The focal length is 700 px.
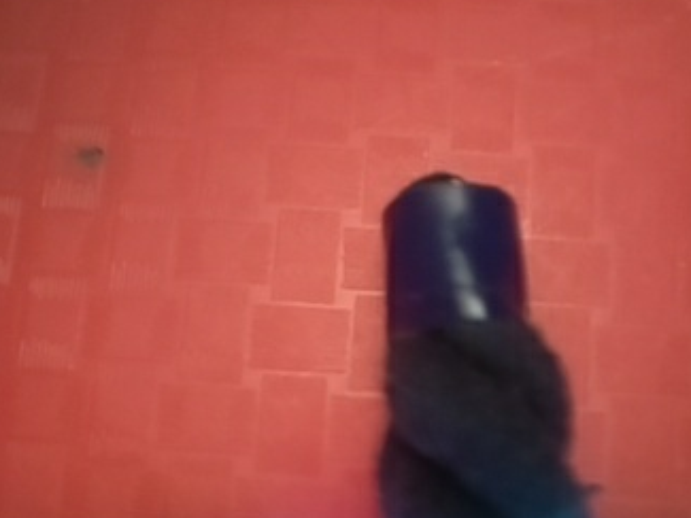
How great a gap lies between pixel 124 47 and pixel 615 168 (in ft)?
0.180

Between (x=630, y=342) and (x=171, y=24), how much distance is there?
0.197 feet

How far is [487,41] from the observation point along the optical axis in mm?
78

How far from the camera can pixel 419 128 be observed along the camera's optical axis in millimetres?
76

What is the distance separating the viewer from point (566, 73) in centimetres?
7.7

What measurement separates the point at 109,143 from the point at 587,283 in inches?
2.08

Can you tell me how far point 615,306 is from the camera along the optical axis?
7.1 cm

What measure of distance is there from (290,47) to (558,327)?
4.2cm

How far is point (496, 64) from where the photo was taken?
7.8cm

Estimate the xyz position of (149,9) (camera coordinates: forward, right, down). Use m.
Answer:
(0.082, -0.022, -0.028)

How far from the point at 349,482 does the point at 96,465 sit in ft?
0.084

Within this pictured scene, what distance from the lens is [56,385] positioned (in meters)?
0.072

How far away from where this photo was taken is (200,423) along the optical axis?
0.070 m

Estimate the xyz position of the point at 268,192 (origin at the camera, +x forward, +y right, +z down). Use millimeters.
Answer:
(76, -8, -7)

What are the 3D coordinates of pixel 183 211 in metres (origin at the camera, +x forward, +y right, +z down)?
(0.076, -0.017, -0.005)

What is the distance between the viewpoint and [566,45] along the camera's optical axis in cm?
7.8

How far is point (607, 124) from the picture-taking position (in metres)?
0.075
